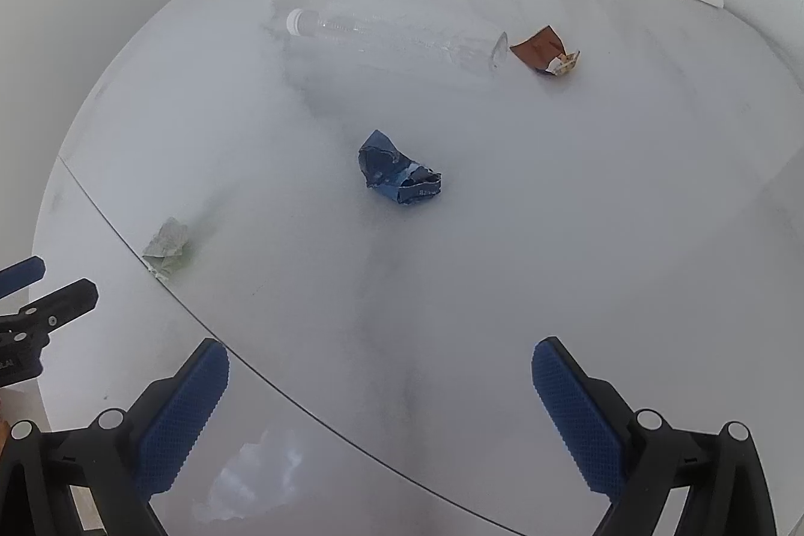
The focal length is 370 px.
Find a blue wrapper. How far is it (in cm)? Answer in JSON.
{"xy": [397, 170], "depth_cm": 26.3}
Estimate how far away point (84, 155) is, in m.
0.389
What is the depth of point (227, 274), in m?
0.268
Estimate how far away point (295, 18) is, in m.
0.333
